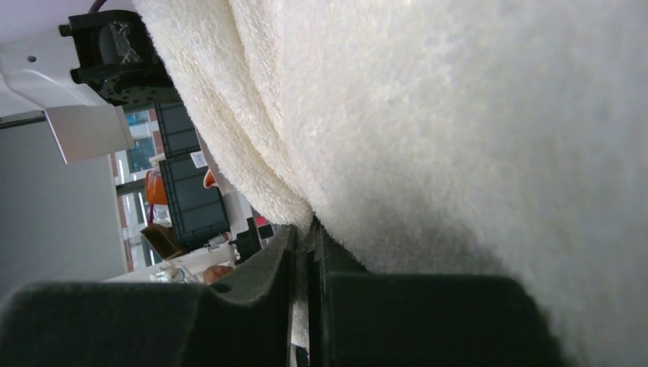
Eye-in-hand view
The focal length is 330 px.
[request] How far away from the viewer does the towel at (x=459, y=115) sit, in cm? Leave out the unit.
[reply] 5.9
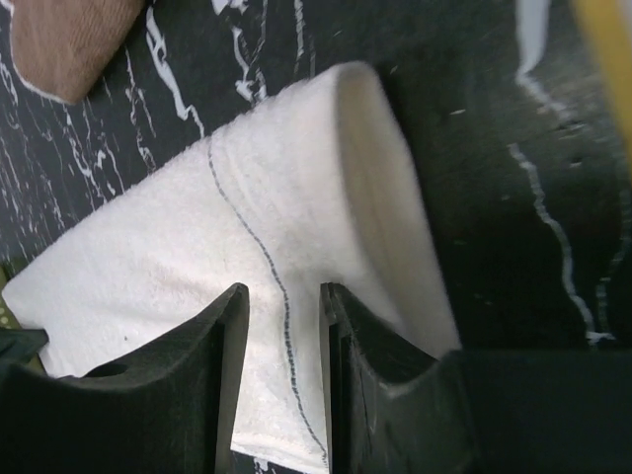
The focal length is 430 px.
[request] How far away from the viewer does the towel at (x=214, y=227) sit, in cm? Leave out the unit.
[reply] 19.5
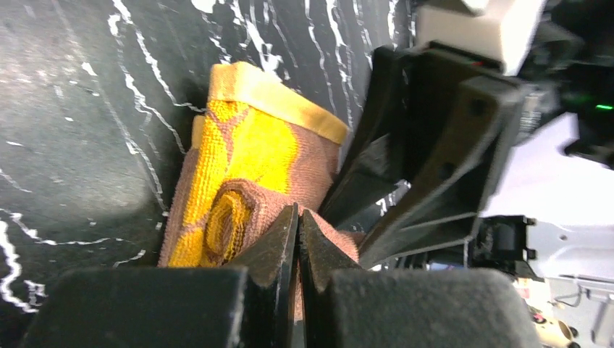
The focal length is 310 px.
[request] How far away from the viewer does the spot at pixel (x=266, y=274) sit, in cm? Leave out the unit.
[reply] 7.6
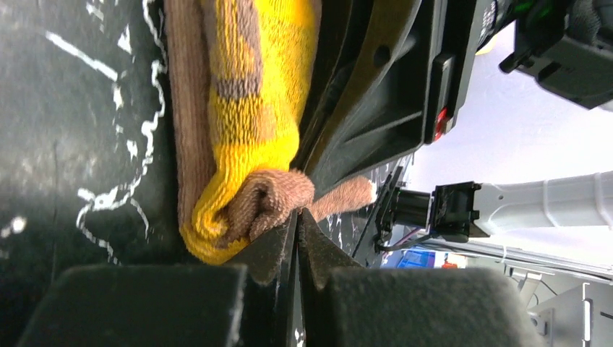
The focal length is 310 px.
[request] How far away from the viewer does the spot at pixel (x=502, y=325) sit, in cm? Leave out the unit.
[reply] 3.0
